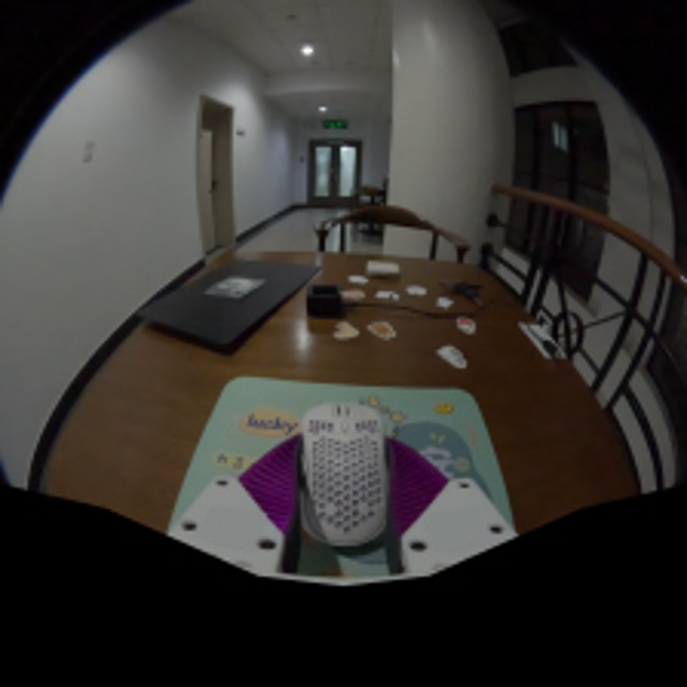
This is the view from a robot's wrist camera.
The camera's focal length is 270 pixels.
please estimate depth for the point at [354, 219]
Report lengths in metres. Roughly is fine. 1.24 metres
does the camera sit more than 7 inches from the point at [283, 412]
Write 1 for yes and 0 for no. 1
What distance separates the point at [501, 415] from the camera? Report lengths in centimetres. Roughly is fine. 24 centimetres
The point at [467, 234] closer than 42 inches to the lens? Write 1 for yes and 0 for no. 0
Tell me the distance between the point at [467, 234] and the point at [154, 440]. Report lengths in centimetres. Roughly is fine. 161 centimetres
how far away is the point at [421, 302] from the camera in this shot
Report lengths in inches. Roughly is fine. 18 inches
